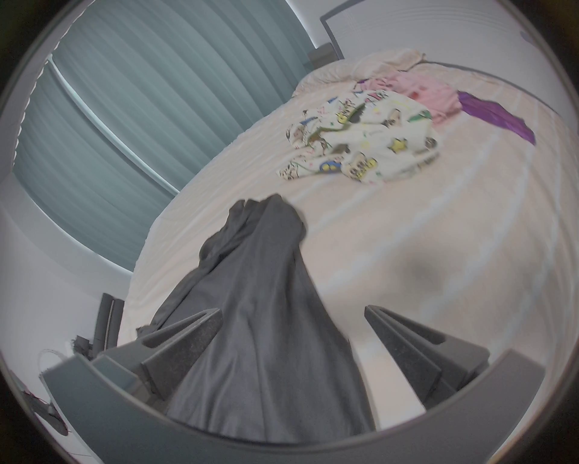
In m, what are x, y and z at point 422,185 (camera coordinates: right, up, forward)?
(0.168, 0.058, 0.155)

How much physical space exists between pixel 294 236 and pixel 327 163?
5.11 inches

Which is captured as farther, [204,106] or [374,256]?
[204,106]

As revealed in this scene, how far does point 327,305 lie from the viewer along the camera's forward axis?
0.490 feet

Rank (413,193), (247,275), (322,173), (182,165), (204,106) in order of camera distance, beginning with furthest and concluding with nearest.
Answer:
1. (182,165)
2. (204,106)
3. (322,173)
4. (247,275)
5. (413,193)

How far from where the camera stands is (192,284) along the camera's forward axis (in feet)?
0.908

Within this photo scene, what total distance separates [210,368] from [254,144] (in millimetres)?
694

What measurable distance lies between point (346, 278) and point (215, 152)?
1.478m

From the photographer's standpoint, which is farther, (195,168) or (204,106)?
(195,168)

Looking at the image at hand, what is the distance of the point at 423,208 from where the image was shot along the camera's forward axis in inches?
5.61

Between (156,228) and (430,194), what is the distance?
1.296m

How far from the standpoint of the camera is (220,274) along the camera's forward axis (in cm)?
24.5

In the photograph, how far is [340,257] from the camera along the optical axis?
169 millimetres

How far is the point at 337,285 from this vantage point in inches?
6.09

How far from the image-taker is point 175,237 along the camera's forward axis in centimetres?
50.5

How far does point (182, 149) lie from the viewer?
108.5 centimetres

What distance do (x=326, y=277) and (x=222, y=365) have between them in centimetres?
18.3

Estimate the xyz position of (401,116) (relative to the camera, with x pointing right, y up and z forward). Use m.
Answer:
(0.172, 0.175, 0.170)

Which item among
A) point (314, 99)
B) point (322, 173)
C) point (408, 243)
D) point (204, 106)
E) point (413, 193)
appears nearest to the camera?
point (408, 243)

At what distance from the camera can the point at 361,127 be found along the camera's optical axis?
20.8 centimetres

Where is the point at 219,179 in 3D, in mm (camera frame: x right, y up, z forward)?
(-270, 204, 560)

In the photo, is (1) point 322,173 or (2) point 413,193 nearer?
(2) point 413,193

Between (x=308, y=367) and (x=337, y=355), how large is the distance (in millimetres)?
30
